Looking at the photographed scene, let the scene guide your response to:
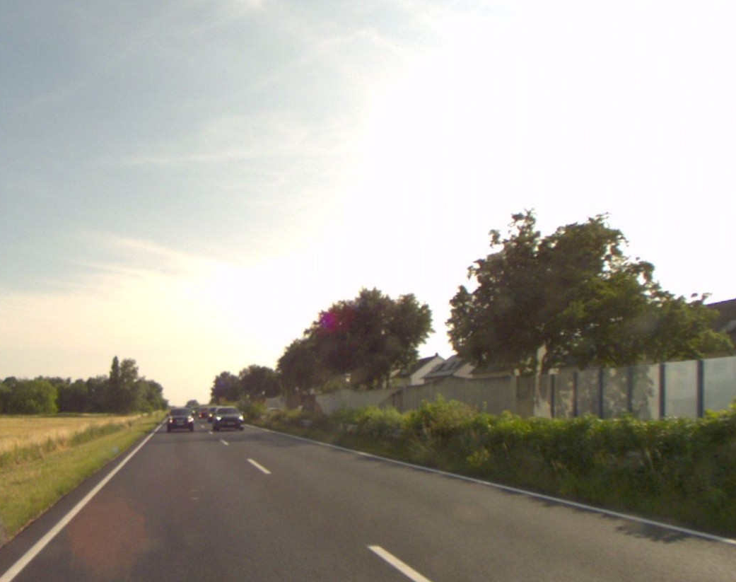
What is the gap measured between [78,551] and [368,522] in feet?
13.1

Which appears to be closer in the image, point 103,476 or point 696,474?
point 696,474

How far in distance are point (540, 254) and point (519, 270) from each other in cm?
290

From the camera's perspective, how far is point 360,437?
988 inches

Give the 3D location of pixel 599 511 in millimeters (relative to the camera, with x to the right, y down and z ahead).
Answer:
(3251, 3301, 10464)

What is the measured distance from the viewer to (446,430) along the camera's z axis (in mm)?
18014

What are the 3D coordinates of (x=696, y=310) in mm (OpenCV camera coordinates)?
(15931, 1530, 40208)

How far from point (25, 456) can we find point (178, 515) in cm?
1943

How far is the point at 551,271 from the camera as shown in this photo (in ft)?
153

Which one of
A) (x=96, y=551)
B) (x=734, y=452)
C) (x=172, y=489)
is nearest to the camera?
(x=96, y=551)

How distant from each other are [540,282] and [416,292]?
4055cm

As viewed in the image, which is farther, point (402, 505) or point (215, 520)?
point (402, 505)

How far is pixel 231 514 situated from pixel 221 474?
5.77 metres

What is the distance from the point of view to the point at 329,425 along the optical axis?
99.5ft

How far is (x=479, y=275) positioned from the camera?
2123 inches

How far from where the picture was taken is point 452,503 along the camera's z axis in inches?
422

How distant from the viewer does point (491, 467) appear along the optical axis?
14.0m

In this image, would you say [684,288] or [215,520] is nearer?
[215,520]

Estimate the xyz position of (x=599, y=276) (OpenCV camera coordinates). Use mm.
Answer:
(13725, -447, 48144)

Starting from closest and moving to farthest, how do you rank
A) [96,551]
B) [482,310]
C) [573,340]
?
[96,551] → [573,340] → [482,310]

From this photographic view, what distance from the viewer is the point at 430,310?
83.2m

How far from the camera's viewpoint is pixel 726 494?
9420mm

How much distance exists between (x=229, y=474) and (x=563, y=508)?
7.55 metres
